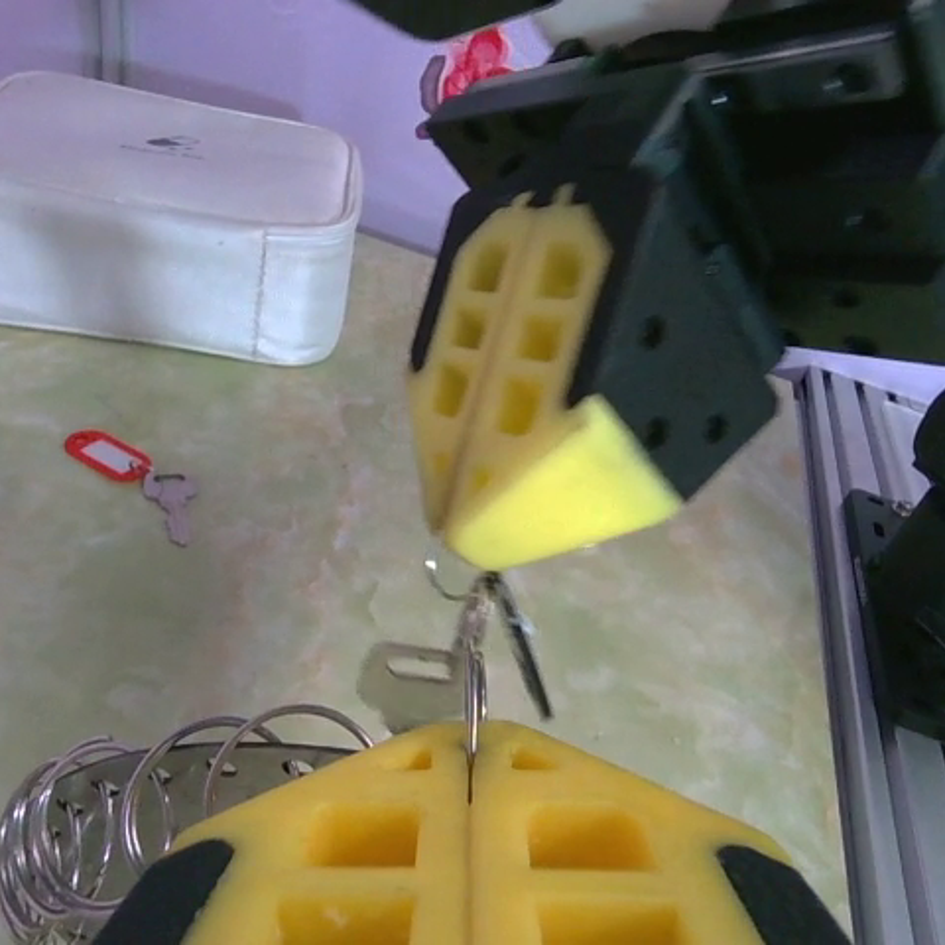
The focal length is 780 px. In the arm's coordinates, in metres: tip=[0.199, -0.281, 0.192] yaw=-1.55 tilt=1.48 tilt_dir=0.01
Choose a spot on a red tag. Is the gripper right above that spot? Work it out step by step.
Red tag: at (107, 455)
Where the gripper would land: below the image
Offset right in the image ≈ -0.155 m
Offset up in the image ≈ 0.260 m
Image right, in the arm's axes = (cos(yaw), sin(yaw)) = (cos(-1.55), sin(-1.55)) = (0.021, -1.000)
Image up, in the arm's axes = (-sin(yaw), cos(yaw)) = (1.000, 0.021)
Move = offset right · image right + offset up · image up = -0.155 · (0.021, -1.000) + 0.260 · (1.000, 0.021) = (0.257, 0.160) m
Target = tip + move = (0.199, -0.281) + (0.257, 0.160) = (0.456, -0.121) m
Length of the move = √(0.257² + 0.160²) = 0.303 m
Lined up (within 0.02 m)? 0.303 ≥ 0.02, so no
